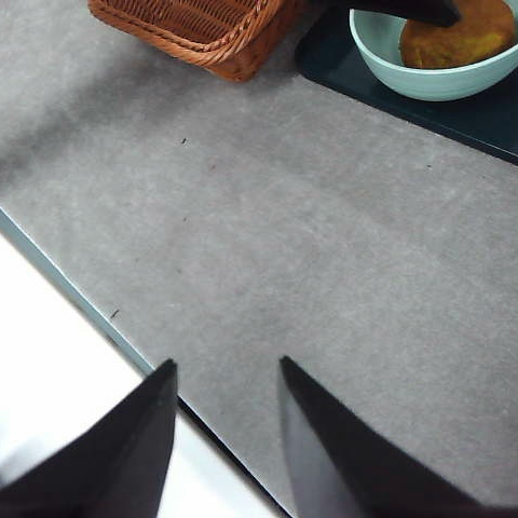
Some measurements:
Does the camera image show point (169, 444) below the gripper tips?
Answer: Yes
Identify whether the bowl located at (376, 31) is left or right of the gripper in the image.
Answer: Right
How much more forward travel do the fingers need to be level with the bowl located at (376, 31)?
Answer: Around 270 mm
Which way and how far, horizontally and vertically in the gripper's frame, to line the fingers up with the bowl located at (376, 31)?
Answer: Right by 104 mm / up by 96 mm
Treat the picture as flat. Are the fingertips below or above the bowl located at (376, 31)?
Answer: Below
